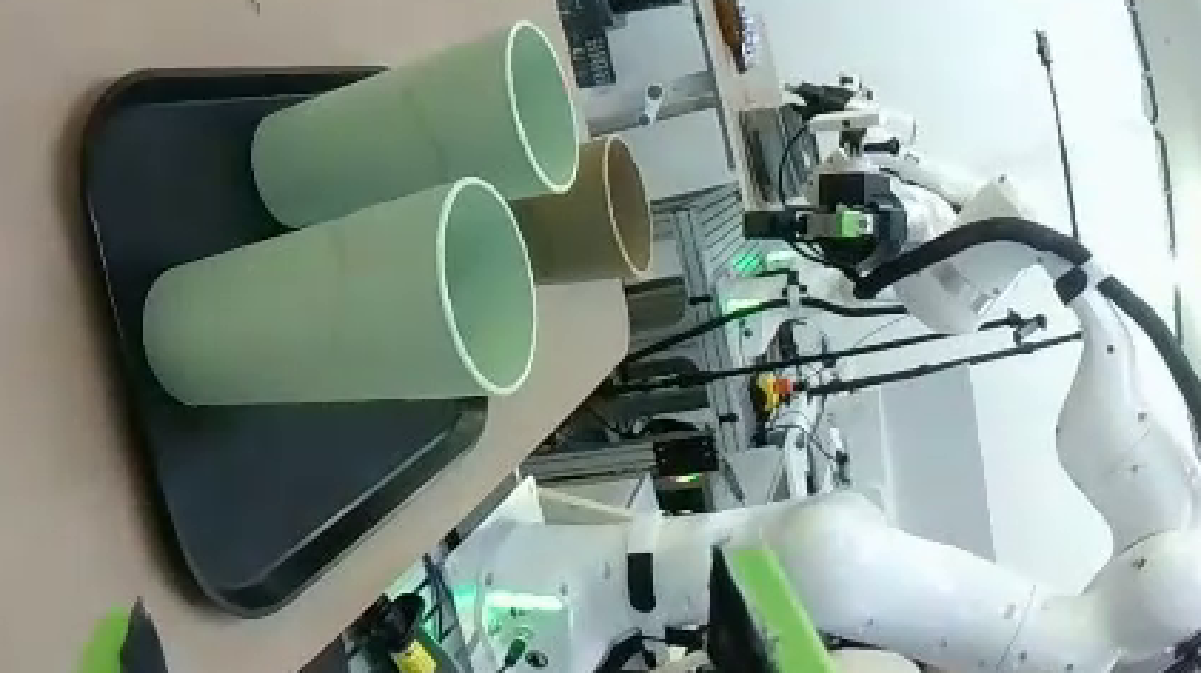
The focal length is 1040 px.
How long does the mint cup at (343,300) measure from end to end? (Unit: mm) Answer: 168
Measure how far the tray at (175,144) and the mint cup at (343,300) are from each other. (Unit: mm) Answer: 140
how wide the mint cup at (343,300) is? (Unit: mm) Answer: 74
